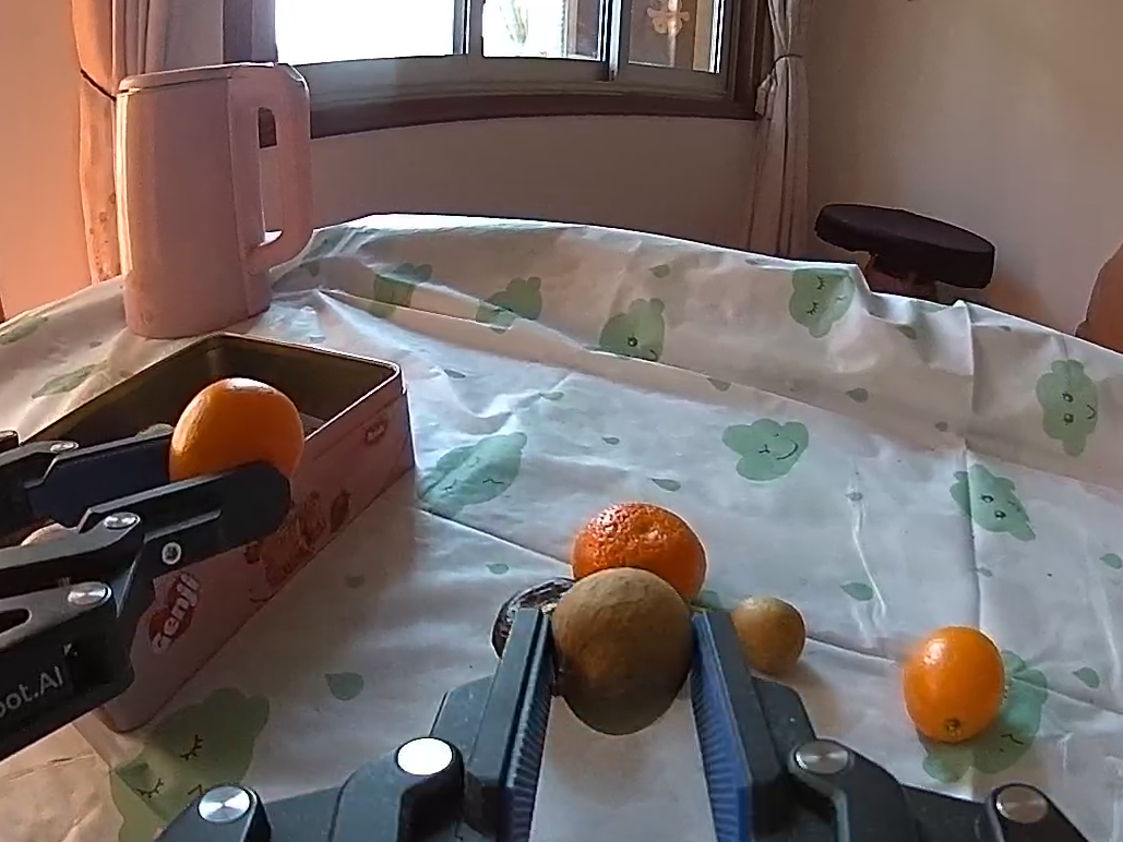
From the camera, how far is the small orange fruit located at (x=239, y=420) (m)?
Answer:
0.145 m
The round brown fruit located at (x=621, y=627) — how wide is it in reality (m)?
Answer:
0.023 m
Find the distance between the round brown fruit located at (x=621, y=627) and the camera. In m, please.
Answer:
0.107 m
